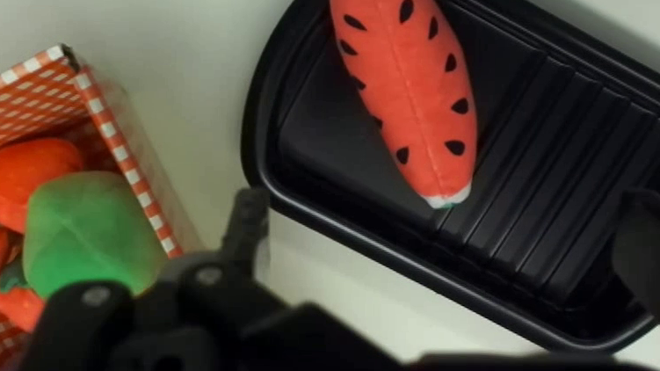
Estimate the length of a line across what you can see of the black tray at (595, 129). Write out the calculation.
True size ~ 15.2 cm
Opposite edges: (418, 281), (563, 21)
Size in the image = sqrt((563 - 418)**2 + (281 - 21)**2) = 298 px
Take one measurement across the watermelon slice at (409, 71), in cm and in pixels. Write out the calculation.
True size ~ 5.2 cm
Opposite edges: (362, 97), (459, 45)
Size in the image = sqrt((459 - 362)**2 + (97 - 45)**2) = 110 px
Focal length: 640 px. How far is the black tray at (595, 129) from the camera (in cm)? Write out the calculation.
Depth = focal length * true size / size in the image = 640 * 15.2 / 298 = 32.6 cm
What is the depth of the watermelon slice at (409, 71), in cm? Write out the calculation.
Depth = focal length * true size / size in the image = 640 * 5.2 / 110 = 30.3 cm
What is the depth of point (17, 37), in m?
0.349
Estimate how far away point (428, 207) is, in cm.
36.0
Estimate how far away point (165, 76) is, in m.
0.352
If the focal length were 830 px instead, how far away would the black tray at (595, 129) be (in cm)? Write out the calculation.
Depth = focal length * true size / size in the image = 830 * 15.2 / 298 = 42.3 cm
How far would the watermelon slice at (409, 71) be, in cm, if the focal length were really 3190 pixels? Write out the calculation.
Depth = focal length * true size / size in the image = 3190 * 5.2 / 110 = 150.8 cm
